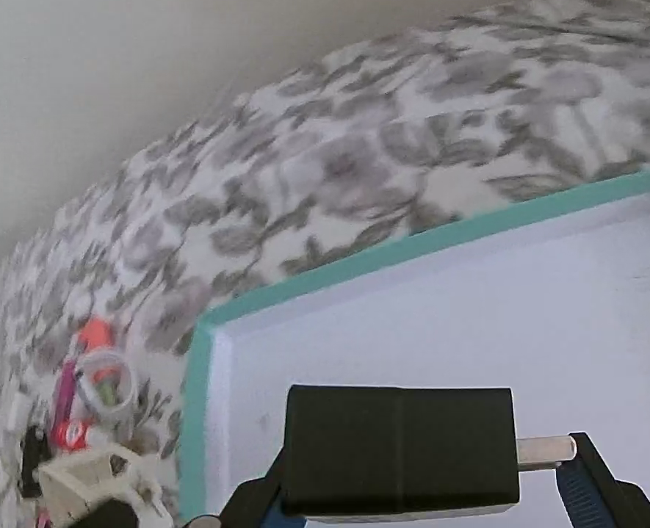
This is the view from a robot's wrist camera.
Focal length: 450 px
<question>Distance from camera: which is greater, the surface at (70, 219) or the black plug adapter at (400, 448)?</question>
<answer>The surface at (70, 219)</answer>
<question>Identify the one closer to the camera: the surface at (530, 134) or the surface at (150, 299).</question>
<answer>The surface at (530, 134)</answer>
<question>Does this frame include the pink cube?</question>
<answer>No</answer>
